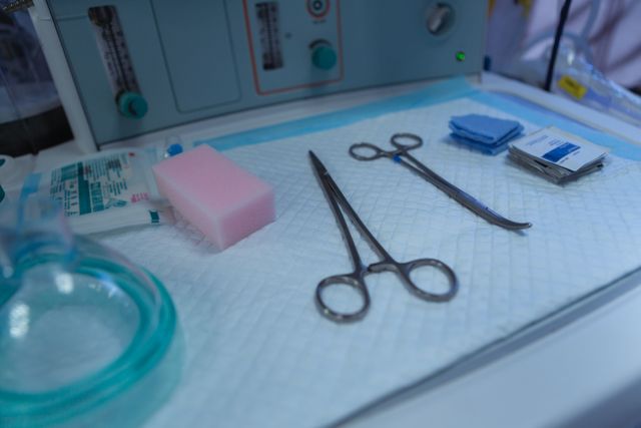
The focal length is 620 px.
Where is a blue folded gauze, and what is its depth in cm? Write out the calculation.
Position in the image: (484, 132)
Edges: (450, 128), (520, 134)
Size in pixels = sqrt((520 - 450)**2 + (134 - 128)**2) = 70 px
True size ~ 6.2 cm
Distance from the camera = focal length * true size / size in pixels = 620 * 6.2 / 70 = 54.9 cm
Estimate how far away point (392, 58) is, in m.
0.650
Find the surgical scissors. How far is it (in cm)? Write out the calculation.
Position in the image: (430, 176)
Edges: (360, 142), (530, 227)
Size in pixels = sqrt((530 - 360)**2 + (227 - 142)**2) = 190 px
True size ~ 15.5 cm
Distance from the camera = focal length * true size / size in pixels = 620 * 15.5 / 190 = 50.6 cm
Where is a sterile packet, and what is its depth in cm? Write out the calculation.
Position in the image: (104, 189)
Edges: (22, 189), (166, 201)
Size in pixels = sqrt((166 - 22)**2 + (201 - 189)**2) = 144 px
True size ~ 12.2 cm
Distance from the camera = focal length * true size / size in pixels = 620 * 12.2 / 144 = 52.5 cm
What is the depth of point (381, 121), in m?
0.609
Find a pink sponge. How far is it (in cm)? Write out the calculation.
Position in the image: (215, 194)
Edges: (158, 163), (267, 223)
Size in pixels = sqrt((267 - 158)**2 + (223 - 163)**2) = 124 px
True size ~ 9.2 cm
Distance from the camera = focal length * true size / size in pixels = 620 * 9.2 / 124 = 46.0 cm
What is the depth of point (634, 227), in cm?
43.7
